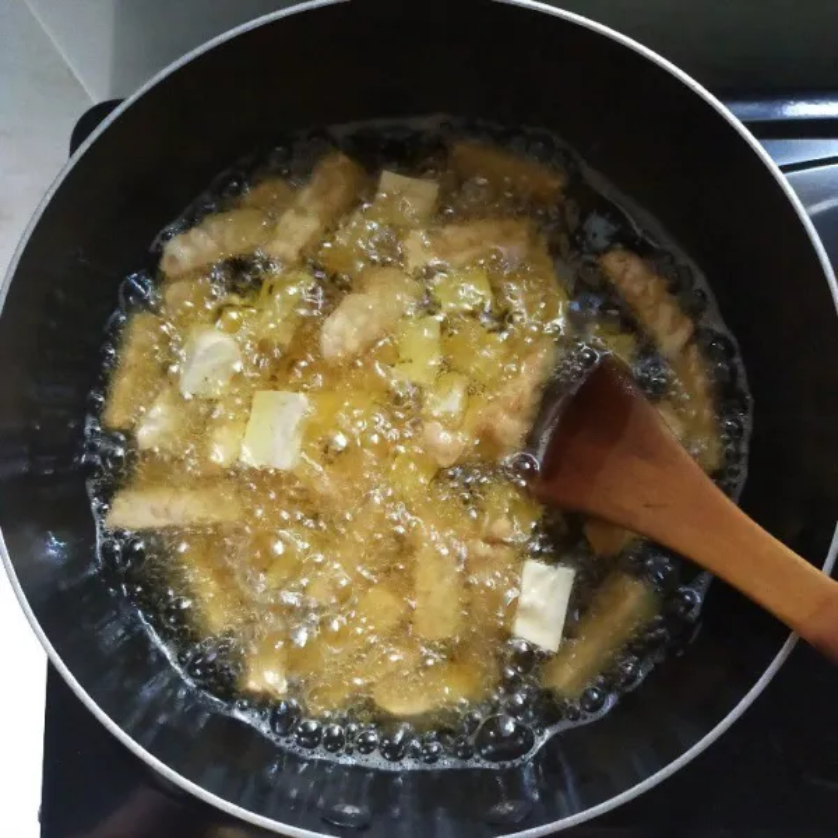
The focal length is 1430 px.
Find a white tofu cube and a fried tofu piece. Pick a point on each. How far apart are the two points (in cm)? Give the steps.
White tofu cube: at (544, 604), depth: about 45.1 cm
Fried tofu piece: at (172, 507), depth: about 45.8 cm
Difference in the image plane: about 12.2 cm
Depth difference = 45.8 - 45.1 = 0.7 cm
Distance = sqrt(difference in the image plane^2 + depth difference^2) = sqrt(12.2^2 + 0.7^2) = 12.2 cm
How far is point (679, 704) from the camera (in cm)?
43.6
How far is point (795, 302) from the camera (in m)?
0.428
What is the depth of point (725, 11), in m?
0.462
